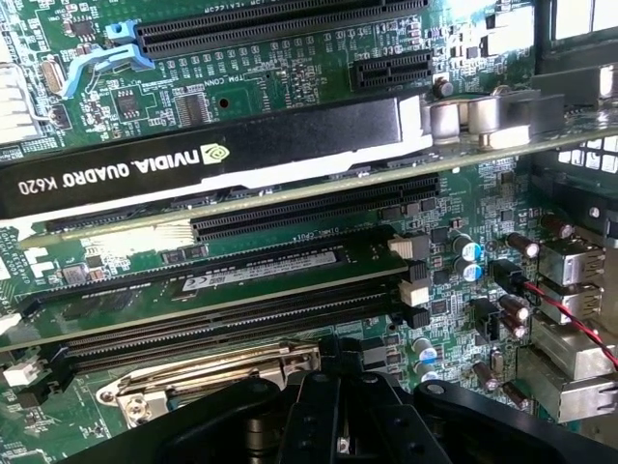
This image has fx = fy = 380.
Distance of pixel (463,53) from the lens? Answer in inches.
approx. 5.2 inches
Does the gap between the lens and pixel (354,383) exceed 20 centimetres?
no
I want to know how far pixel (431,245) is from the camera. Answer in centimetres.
approx. 15.5 centimetres
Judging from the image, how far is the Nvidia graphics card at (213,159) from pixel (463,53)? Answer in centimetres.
approx. 10.8 centimetres
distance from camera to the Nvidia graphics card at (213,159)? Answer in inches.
approx. 2.6 inches
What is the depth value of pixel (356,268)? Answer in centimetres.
approx. 12.4 centimetres
